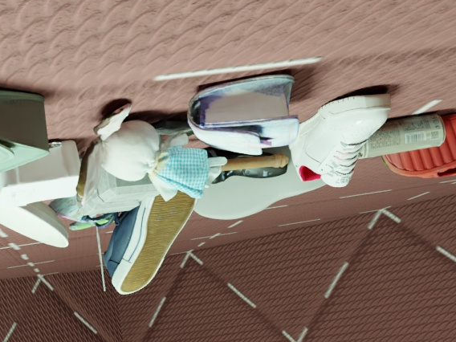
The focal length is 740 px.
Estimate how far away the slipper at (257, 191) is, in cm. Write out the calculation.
Opposite edges: (194, 209), (297, 167)
Real size parallel to the image plane ≈ 18.5 cm
Size in pixels = sqrt((297 - 194)^2 + (209 - 167)^2) = 111 px
Depth = focal length * real size / size in pixels = 740 * 18.5 / 111 = 123.3 cm
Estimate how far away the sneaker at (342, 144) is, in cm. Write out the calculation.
Opposite edges: (301, 179), (389, 95)
Real size parallel to the image plane ≈ 17.3 cm
Size in pixels = sqrt((389 - 301)^2 + (179 - 95)^2) = 122 px
Depth = focal length * real size / size in pixels = 740 * 17.3 / 122 = 104.9 cm
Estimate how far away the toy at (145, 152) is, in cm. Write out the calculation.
Opposite edges: (86, 160), (227, 159)
Real size parallel to the image plane ≈ 17.2 cm
Size in pixels = sqrt((227 - 86)^2 + (160 - 159)^2) = 141 px
Depth = focal length * real size / size in pixels = 740 * 17.2 / 141 = 90.3 cm
